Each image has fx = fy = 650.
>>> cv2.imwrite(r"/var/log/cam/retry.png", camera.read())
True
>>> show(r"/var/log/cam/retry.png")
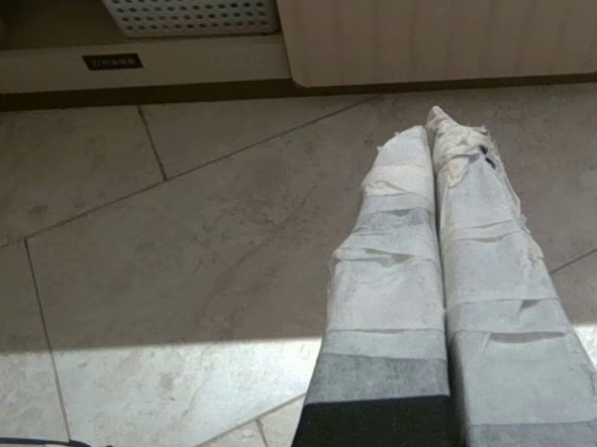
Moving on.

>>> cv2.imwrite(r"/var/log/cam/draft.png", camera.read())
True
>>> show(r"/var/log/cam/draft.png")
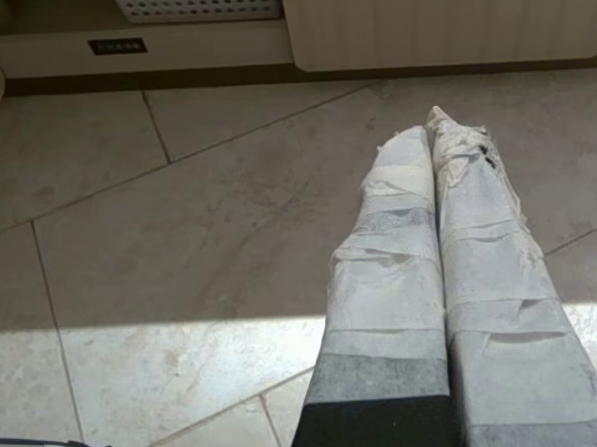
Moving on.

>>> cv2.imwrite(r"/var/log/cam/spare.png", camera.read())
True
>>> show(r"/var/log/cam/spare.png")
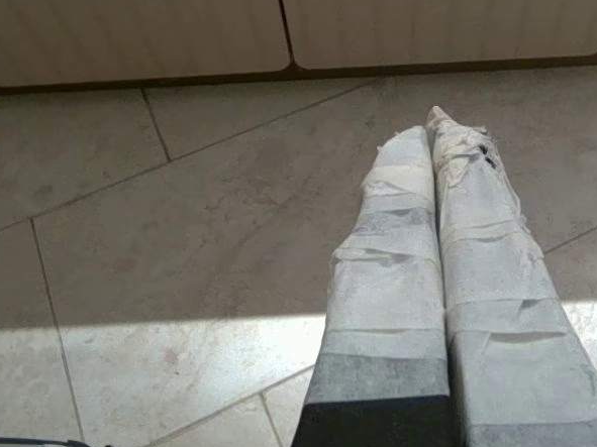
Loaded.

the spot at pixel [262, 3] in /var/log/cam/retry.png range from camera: 834 millimeters
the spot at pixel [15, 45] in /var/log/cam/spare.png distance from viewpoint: 863 millimeters
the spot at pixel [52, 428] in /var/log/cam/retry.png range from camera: 751 millimeters
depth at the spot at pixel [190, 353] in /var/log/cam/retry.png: 765 millimeters
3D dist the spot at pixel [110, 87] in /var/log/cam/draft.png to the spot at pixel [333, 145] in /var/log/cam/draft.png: 340 millimeters
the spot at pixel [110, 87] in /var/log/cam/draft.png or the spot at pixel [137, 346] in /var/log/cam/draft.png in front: the spot at pixel [137, 346] in /var/log/cam/draft.png
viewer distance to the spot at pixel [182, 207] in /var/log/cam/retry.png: 861 millimeters
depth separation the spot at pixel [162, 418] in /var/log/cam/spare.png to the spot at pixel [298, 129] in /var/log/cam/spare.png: 158 millimeters
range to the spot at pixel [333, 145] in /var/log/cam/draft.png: 875 millimeters
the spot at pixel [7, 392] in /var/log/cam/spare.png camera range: 773 millimeters
